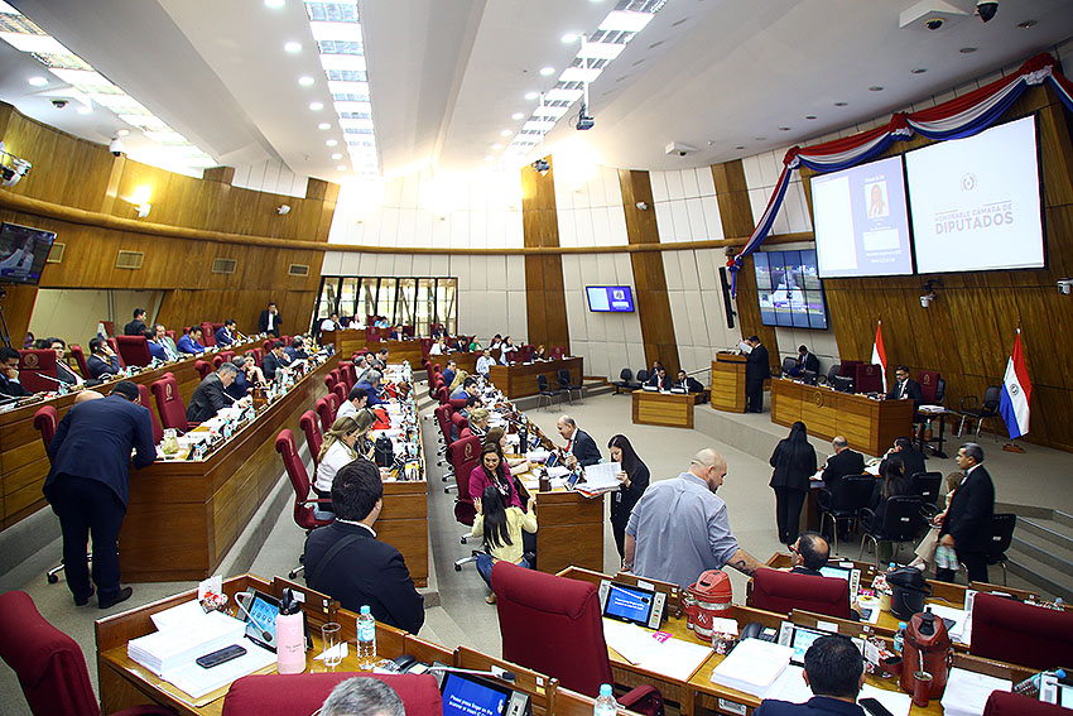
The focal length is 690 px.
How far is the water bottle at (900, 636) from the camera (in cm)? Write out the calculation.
Endpoints: (902, 621), (896, 653)
True size ~ 13.3 cm
Apparent size = sqrt((902 - 896)**2 + (653 - 621)**2) = 33 px
Depth = focal length * true size / apparent size = 690 * 13.3 / 33 = 278.1 cm
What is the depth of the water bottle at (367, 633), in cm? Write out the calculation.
Endpoints: (365, 605), (367, 670)
True size ~ 25.2 cm
Apparent size = sqrt((367 - 365)**2 + (670 - 605)**2) = 65 px
Depth = focal length * true size / apparent size = 690 * 25.2 / 65 = 267.5 cm
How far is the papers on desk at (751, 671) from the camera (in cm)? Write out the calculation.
Endpoints: (711, 681), (792, 650)
True size ~ 35.1 cm
Apparent size = sqrt((792 - 711)**2 + (681 - 650)**2) = 87 px
Depth = focal length * true size / apparent size = 690 * 35.1 / 87 = 278.4 cm
